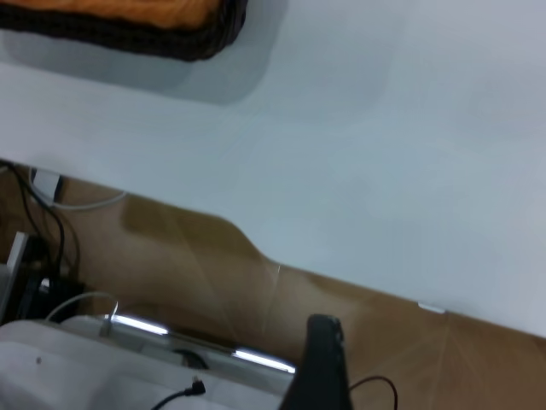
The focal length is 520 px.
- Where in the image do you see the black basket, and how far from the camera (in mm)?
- (171, 38), 414 mm
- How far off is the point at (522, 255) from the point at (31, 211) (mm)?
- Straight line: 1089 mm.
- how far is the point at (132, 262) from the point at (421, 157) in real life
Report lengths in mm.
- They're about 874 mm apart.
